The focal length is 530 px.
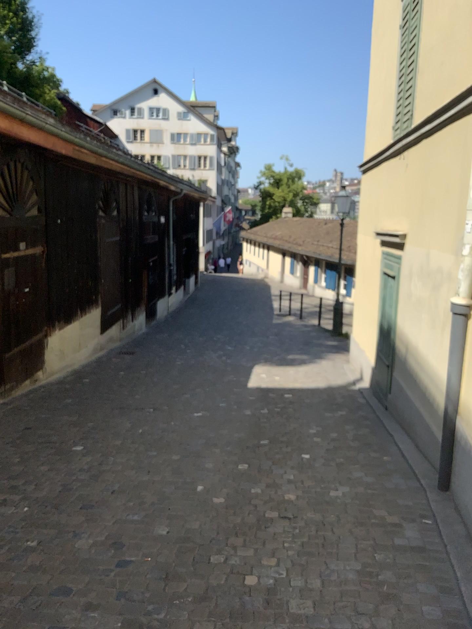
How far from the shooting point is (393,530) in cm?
323

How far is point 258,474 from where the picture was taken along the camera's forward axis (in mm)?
4262

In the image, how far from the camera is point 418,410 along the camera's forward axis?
183 inches

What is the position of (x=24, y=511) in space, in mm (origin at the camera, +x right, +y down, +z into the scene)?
(-1421, 1328, 3543)

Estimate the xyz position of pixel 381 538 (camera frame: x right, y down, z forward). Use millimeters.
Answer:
(854, 1337, 3139)

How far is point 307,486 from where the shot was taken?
3984 millimetres

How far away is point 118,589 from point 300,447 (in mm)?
2623

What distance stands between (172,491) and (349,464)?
154 cm

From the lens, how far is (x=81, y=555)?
9.61ft

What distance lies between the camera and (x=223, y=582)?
2.68 metres

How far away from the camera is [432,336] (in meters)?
4.32

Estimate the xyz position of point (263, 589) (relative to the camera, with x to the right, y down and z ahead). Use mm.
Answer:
(129, 1369, 2615)

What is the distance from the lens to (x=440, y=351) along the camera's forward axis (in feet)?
13.5

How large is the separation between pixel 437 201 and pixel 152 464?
129 inches

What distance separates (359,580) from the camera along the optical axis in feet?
8.82
